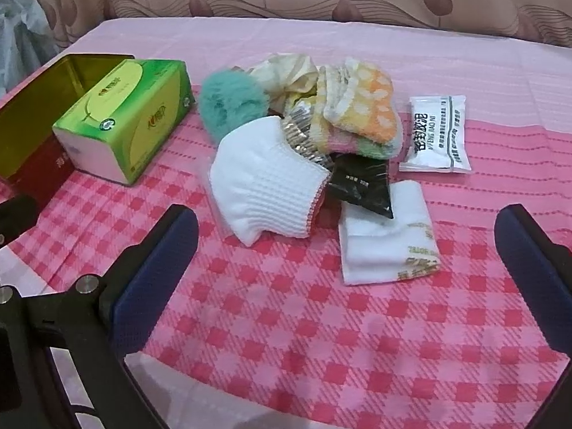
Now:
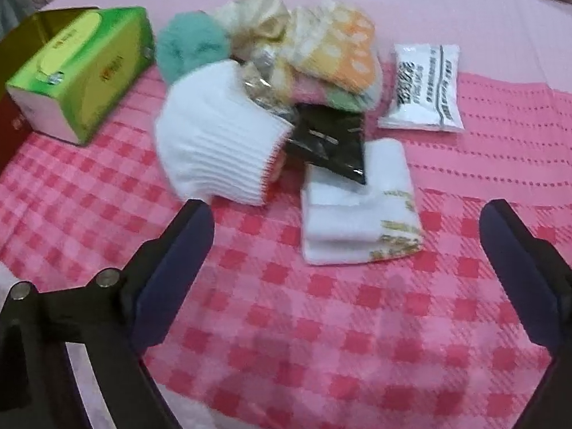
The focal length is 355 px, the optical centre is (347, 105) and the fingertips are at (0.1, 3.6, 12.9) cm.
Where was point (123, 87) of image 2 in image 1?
[166, 133]
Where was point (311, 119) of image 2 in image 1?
[345, 166]
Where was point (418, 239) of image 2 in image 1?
[437, 260]
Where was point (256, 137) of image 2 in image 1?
[300, 181]
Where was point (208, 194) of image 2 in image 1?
[258, 229]
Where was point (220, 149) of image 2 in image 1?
[270, 192]
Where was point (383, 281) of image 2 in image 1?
[408, 295]
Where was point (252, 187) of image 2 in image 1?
[299, 222]
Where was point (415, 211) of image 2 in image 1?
[433, 239]
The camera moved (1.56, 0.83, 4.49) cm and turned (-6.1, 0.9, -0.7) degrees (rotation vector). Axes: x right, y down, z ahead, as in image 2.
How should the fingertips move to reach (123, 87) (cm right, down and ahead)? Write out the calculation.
In image 1: (166, 133)
Lens distortion: too large to triangulate
Depth by eye ≈ 27.7 cm
Right of the camera ≈ -20.4 cm
Down from the camera ≈ -1.7 cm
Offset = (right, down, depth) - fingertips = (-20.4, -1.7, 27.7) - (0.1, 3.6, 12.9) = (-20.5, -5.3, 14.8) cm
Would the fingertips close on that exact spot? no
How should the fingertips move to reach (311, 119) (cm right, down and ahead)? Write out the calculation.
In image 1: (345, 166)
Lens distortion: small
With the camera's turn undone = (345, 166) rotated by (6.1, -0.9, 0.7) degrees = (339, 128)
Parallax in x = 339 - 311 = 28 px
Pixels from centre = 339 - 347 = -8 px
Depth = (focal length × move right - pixels from centre × move ahead) / parallax = (355 × 1.56 - (-8) × 4.49) / 28 = (553.8 - (-35.92)) / 28 = 589.72 / 28 = 21.1 cm
Right of the camera = (x - centre x) × depth / focal length = (311 - 347) × 21.1 / 355 = -2.1 cm
Down from the camera = (y - centre y) × depth / focal length = (119 - 105) × 21.1 / 355 = 0.8 cm
Offset = (right, down, depth) - fingertips = (-2.1, 0.8, 21.1) - (0.1, 3.6, 12.9) = (-2.2, -2.8, 8.2) cm
Would the fingertips close on that exact spot? no
